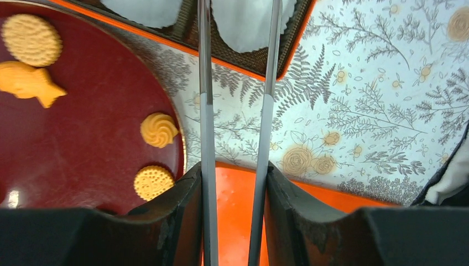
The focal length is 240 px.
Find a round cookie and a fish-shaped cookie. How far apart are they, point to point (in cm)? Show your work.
Round cookie: pixel (30, 35), depth: about 23.1 cm
Fish-shaped cookie: pixel (25, 80), depth: about 23.9 cm
Difference in the image plane: about 4.4 cm
Depth difference = 23.9 - 23.1 = 0.8 cm
Total distance = sqrt(difference in the image plane^2 + depth difference^2) = sqrt(4.4^2 + 0.8^2) = 4.5 cm
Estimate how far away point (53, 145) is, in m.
0.28
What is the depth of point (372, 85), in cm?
30.6
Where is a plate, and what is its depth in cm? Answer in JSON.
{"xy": [75, 152], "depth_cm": 28.2}
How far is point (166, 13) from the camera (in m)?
0.24
